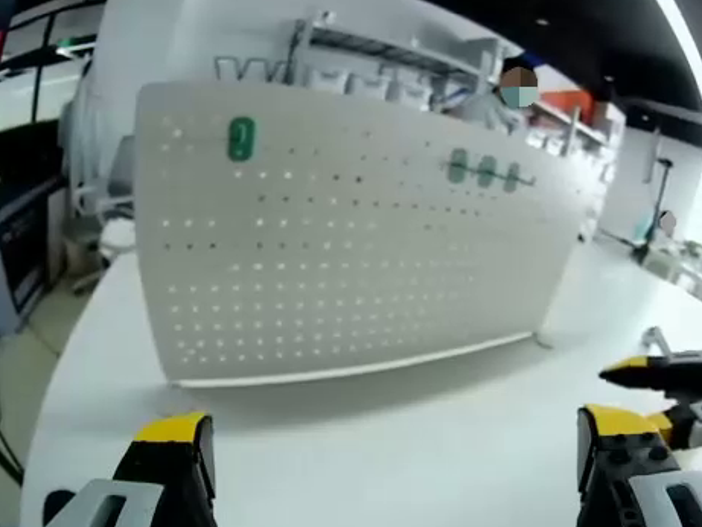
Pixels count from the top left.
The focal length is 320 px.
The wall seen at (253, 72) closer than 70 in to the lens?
no
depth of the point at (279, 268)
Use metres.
It's roughly 0.365 m from the lens.
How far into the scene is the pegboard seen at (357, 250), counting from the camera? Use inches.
Its depth is about 15.3 in.
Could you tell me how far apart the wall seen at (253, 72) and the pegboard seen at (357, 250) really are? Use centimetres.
~253.1 cm
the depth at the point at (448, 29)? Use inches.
Around 98.5 in.
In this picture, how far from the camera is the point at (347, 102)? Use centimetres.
30.8 cm.
